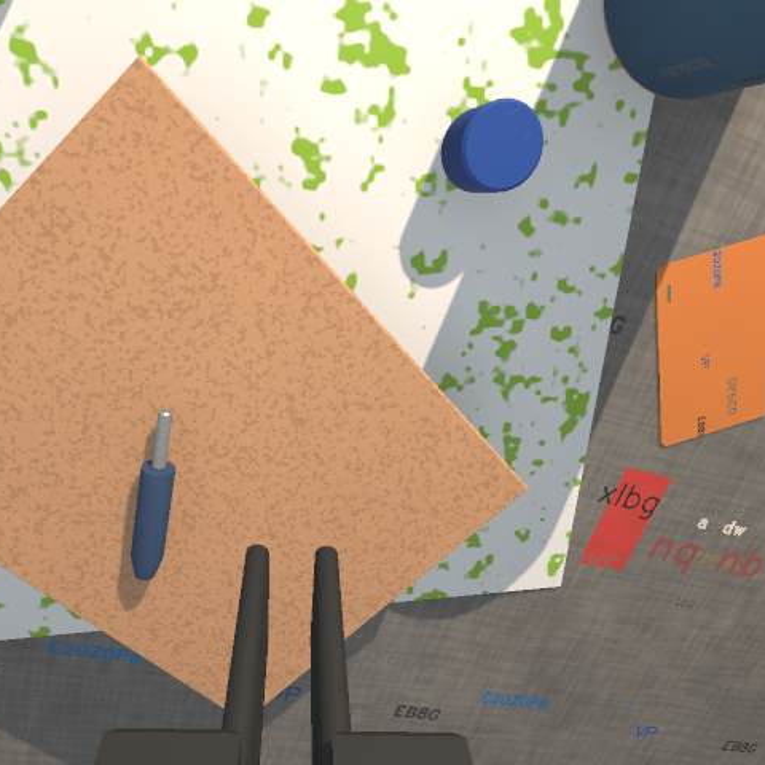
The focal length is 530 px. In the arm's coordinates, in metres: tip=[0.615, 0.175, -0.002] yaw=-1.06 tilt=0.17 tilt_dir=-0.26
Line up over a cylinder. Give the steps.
Cylinder: at (493, 147)
Spot straight below the gripper: (267, 417)
Gap right in the image ≈ 0.075 m
Gap up in the image ≈ 0.081 m
Image right, in the arm's axes = (cos(yaw), sin(yaw)) = (cos(-1.06), sin(-1.06)) = (0.489, -0.872)
Image up, in the arm's axes = (-sin(yaw), cos(yaw)) = (0.872, 0.489)
Move = gap right · image right + gap up · image up = 0.075 · (0.489, -0.872) + 0.081 · (0.872, 0.489) = (0.107, -0.026) m
New position = tip + move = (0.615, 0.175) + (0.107, -0.026) = (0.722, 0.149) m
Length of the move = √(0.107² + (-0.026)²) = 0.110 m
Already lined up (within 0.02 m)? 0.110 ≥ 0.02, so no
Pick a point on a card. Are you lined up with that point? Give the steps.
Card: at (716, 338)
Spot straight below the gripper: (267, 417)
Gap right in the image ≈ 0.199 m
Gap up in the image ≈ 0.011 m
Image right, in the arm's axes = (cos(yaw), sin(yaw)) = (cos(-1.06), sin(-1.06)) = (0.489, -0.872)
Image up, in the arm's axes = (-sin(yaw), cos(yaw)) = (0.872, 0.489)
Move = gap right · image right + gap up · image up = 0.199 · (0.489, -0.872) + 0.011 · (0.872, 0.489) = (0.107, -0.168) m
New position = tip + move = (0.615, 0.175) + (0.107, -0.168) = (0.722, 0.007) m
Length of the move = √(0.107² + (-0.168)²) = 0.199 m
Lined up (within 0.02 m)? 0.199 ≥ 0.02, so no
